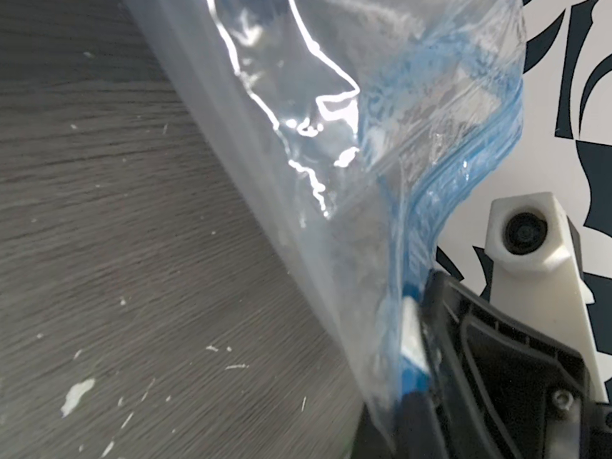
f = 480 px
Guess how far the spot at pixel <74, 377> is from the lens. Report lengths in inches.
6.6
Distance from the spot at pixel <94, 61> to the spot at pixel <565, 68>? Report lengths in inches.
23.6
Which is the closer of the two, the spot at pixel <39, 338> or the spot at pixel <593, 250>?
spot at pixel <39, 338>
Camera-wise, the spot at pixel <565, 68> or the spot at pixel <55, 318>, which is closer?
spot at pixel <55, 318>
